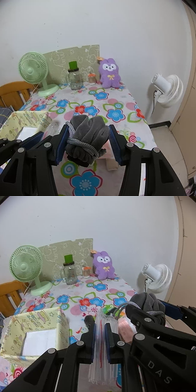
Looking at the grey corded pouch @ (89, 132) and the flowered worktop @ (104, 104), what sits nearer the lens is the grey corded pouch.
Seen from the camera, the spot at pixel (66, 50) lies at a depth of 23.5 in.
The spot at pixel (147, 137) has a depth from the camera of 10.8 in.
The spot at pixel (77, 51) sits 23.9 in from the camera.
Taking depth into account, the flowered worktop @ (104, 104) and the grey corded pouch @ (89, 132) are 14.5 in apart.
Relative to the camera, the spot at pixel (152, 49) sits at a depth of 23.5 in.
The estimated distance from the spot at pixel (152, 49) to the spot at pixel (53, 81) is 34.8 in.
The spot at pixel (57, 72) lies at roughly 26.6 in from the camera.
